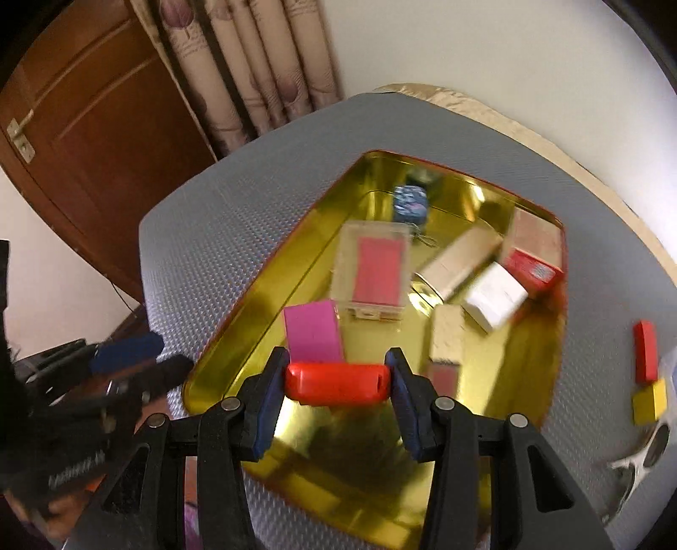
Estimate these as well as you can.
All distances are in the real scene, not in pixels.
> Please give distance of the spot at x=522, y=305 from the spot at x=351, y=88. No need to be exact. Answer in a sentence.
That's roughly 70 cm.
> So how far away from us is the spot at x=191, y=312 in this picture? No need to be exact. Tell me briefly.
Roughly 21 cm from the viewpoint.
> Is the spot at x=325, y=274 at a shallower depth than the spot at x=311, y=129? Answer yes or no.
Yes
